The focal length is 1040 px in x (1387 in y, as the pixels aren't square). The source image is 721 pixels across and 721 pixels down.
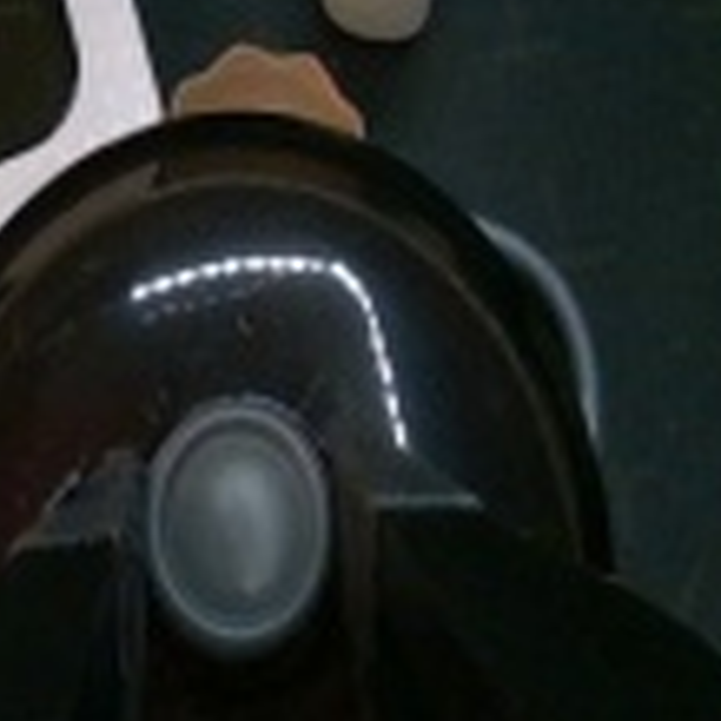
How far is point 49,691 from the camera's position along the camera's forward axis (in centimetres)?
8.4

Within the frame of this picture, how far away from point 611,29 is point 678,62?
0.016 m

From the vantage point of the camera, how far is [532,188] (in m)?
0.250

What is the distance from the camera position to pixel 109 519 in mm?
115

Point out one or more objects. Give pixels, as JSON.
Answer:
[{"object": "pot lid", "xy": [188, 307]}]

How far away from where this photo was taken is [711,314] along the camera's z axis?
246 millimetres

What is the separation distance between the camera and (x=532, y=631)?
9.3cm

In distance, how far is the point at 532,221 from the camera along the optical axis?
0.814 feet

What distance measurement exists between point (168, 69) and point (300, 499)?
0.145m

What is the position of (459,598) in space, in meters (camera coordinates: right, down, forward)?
(0.009, 0.017, 0.099)

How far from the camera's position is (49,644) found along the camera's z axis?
0.090m

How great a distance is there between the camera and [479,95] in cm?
25.5

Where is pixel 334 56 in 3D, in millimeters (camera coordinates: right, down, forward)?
(-7, -55, 254)
